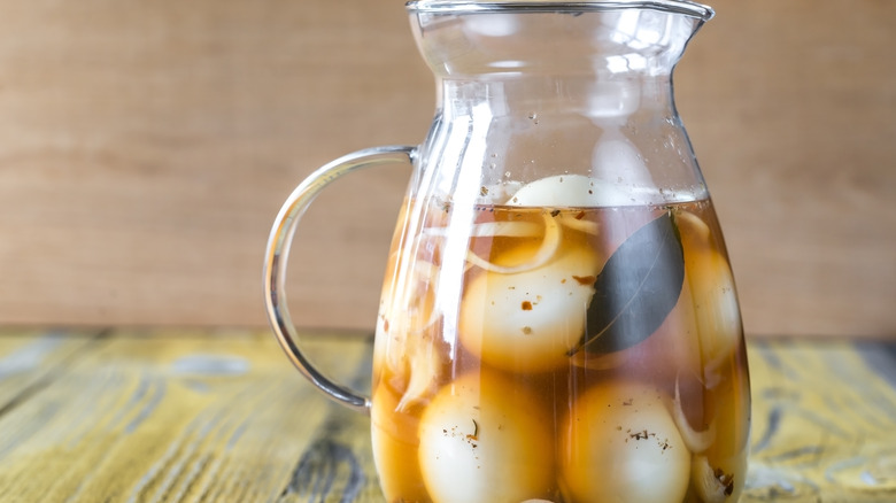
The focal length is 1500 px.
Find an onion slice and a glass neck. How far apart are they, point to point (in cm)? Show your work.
Onion slice: pixel (493, 230), depth ≈ 50.1 cm
Glass neck: pixel (557, 97), depth ≈ 50.9 cm
Offset across the image ≈ 5.0 cm
Depth offset = 50.9 − 50.1 = 0.8 cm
Straight-line distance = √(offset across the image² + depth offset²) = √(5.0² + 0.8²) = 5.1 cm
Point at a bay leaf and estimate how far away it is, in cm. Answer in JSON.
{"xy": [635, 288], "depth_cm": 49.3}
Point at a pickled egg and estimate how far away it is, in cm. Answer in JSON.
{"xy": [710, 288], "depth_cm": 51.5}
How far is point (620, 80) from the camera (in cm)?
51.3
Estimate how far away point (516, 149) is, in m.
0.513
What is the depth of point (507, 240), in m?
0.498
